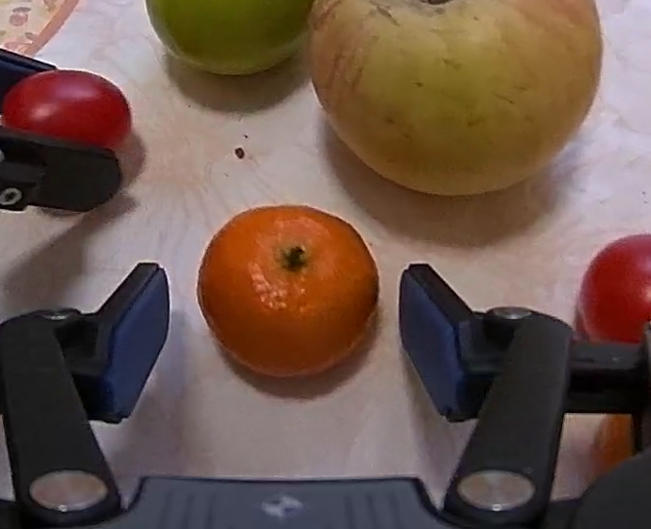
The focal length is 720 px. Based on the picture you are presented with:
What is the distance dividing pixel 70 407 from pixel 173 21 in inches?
5.55

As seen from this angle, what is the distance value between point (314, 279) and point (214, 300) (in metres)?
0.023

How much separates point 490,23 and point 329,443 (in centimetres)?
9.9

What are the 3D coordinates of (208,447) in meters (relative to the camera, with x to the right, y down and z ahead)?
(-0.026, 0.044, 0.166)

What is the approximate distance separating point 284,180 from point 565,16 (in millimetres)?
87

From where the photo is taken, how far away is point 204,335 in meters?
0.177

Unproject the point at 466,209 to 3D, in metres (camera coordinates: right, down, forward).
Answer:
(0.037, -0.014, 0.190)

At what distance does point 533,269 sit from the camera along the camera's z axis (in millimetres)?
182

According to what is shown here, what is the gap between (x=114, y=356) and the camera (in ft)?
0.340

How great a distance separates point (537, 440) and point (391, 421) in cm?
9.7

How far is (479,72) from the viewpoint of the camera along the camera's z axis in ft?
0.474

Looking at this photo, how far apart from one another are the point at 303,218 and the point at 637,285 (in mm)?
77

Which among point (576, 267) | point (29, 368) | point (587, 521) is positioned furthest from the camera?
point (576, 267)

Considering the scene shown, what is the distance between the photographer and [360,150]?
16.9cm

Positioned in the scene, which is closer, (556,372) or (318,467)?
(556,372)

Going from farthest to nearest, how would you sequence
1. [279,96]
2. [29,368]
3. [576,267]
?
[279,96], [576,267], [29,368]

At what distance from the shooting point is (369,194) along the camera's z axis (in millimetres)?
193

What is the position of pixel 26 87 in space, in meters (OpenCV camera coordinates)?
(-0.077, -0.044, 0.173)

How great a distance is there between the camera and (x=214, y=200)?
0.194m

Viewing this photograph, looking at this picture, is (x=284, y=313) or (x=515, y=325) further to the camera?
(x=284, y=313)

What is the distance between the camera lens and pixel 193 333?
0.178m

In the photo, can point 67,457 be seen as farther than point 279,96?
No

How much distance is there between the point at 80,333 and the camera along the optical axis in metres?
0.103
